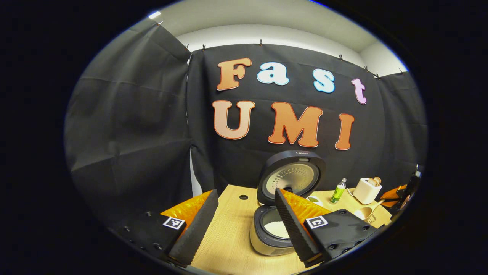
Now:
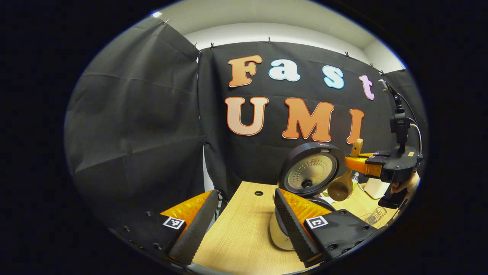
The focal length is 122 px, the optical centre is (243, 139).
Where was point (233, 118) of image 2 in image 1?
[220, 122]
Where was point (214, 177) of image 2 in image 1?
[201, 180]
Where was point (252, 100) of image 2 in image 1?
[239, 104]
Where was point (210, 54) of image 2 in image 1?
[201, 56]
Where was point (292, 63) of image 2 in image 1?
[282, 67]
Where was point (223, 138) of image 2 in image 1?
[210, 141]
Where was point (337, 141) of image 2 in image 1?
[325, 146]
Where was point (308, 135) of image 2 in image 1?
[294, 140]
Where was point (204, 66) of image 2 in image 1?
[195, 68]
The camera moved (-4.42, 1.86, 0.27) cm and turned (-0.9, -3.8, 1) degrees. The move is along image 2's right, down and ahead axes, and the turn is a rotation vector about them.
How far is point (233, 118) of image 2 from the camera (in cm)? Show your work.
Match in image 1: (220, 122)
Lens distortion: small
Without the rotation = (220, 122) rotated by (0.9, 3.8, -1) degrees = (228, 121)
Disparity in x = 228 − 233 = -5 px, too small to triangulate
Estimated depth ≈ 91.0 cm
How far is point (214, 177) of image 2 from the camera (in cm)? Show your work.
Match in image 1: (201, 180)
Lens distortion: too large to triangulate
Estimated depth ≈ 106.1 cm
